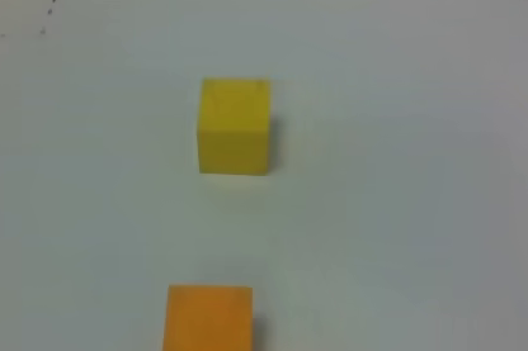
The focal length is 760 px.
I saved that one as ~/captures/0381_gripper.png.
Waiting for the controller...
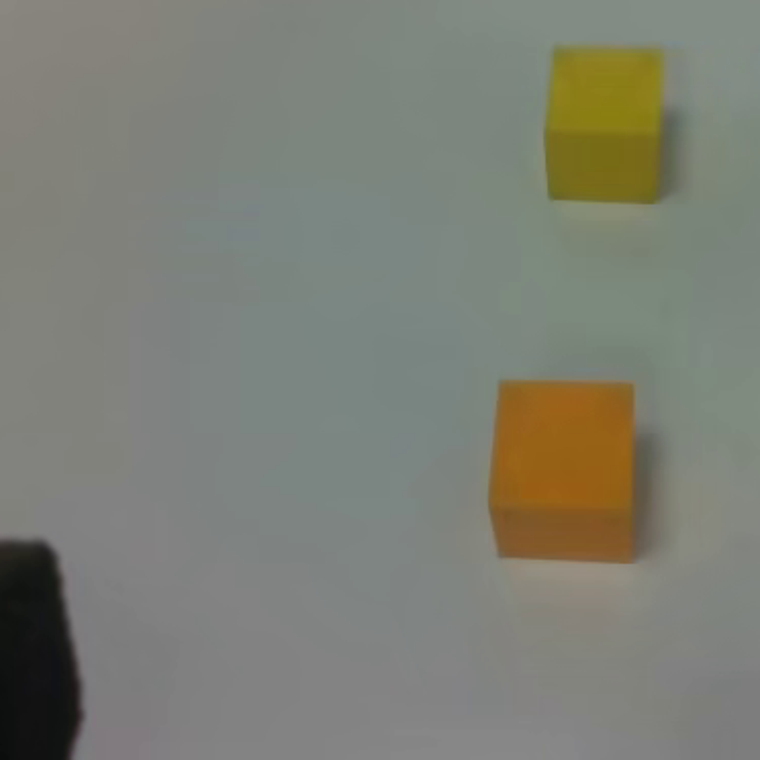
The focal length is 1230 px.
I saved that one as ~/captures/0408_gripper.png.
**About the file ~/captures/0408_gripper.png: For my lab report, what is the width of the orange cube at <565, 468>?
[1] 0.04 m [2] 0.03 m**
[1] 0.04 m

